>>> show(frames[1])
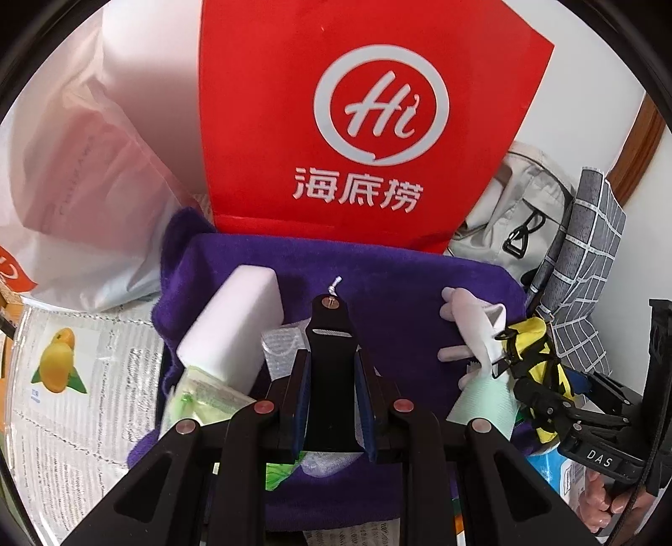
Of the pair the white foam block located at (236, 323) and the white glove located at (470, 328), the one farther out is the white glove.
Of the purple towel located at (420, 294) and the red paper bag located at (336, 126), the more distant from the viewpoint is the purple towel.
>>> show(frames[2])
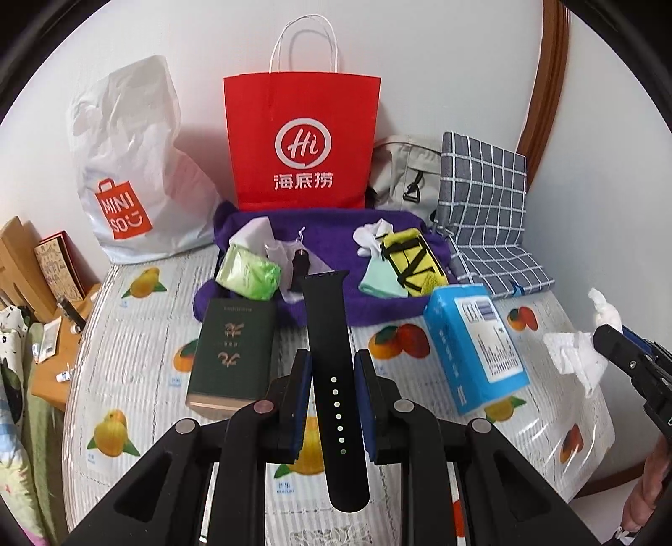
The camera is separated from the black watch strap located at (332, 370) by twelve centimetres.
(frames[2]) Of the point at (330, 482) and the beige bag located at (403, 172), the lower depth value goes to the point at (330, 482).
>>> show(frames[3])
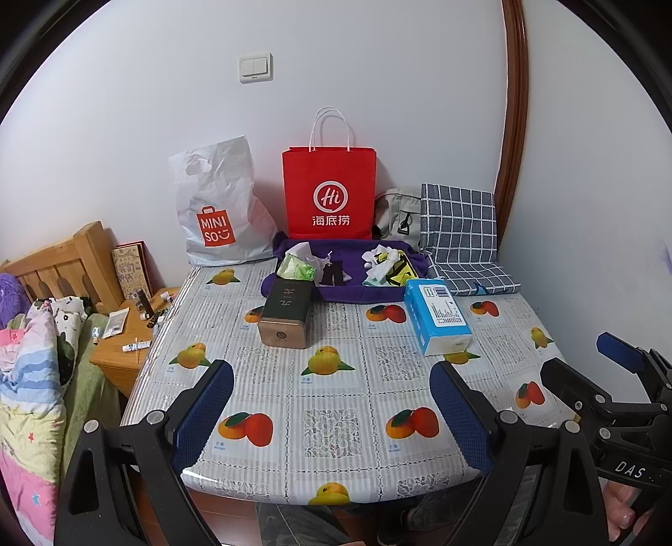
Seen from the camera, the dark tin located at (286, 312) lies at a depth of forty-three centimetres.
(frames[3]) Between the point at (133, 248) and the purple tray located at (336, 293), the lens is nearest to the purple tray located at (336, 293).
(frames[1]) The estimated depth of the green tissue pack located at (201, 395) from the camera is ten centimetres.
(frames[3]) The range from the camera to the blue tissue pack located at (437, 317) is forty-three centimetres.
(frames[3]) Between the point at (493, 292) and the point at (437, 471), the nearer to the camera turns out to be the point at (437, 471).
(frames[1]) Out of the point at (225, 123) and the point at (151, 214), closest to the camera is the point at (225, 123).
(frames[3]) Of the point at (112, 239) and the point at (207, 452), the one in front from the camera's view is the point at (207, 452).
